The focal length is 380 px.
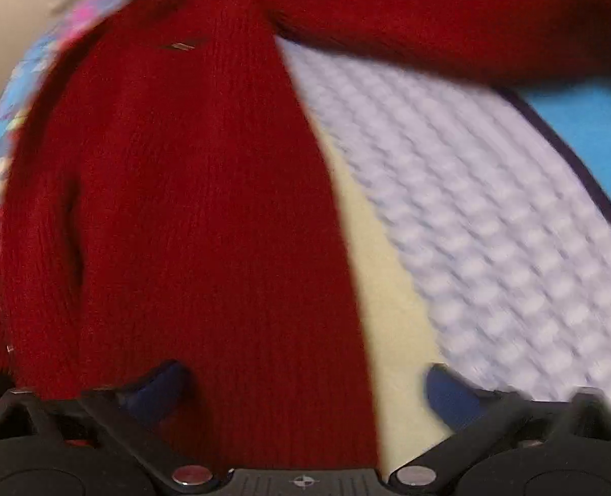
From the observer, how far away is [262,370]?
14.0 centimetres

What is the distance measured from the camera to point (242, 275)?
0.523 feet

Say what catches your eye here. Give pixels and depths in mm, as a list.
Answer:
- pale quilted cover (512, 240): 156 mm

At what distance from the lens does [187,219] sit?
0.181 meters

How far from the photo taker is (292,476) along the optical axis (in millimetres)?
55

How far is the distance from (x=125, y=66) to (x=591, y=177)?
38.2 centimetres

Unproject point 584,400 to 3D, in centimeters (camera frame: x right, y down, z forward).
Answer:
(6.9, 3.6, 7.0)

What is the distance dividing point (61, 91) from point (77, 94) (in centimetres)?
5.3

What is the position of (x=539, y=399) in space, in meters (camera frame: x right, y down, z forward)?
(0.094, 0.059, 0.123)

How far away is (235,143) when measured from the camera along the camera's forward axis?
0.651 ft

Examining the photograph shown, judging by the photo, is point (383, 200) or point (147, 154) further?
point (147, 154)

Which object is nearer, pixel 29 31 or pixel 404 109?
pixel 404 109

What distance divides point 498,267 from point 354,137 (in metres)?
0.109

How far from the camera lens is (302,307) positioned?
0.501ft

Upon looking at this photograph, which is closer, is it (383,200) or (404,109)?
(383,200)

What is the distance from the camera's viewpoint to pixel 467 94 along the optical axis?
201 millimetres

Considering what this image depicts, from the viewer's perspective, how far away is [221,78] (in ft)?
0.770

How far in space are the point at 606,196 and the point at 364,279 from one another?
135mm
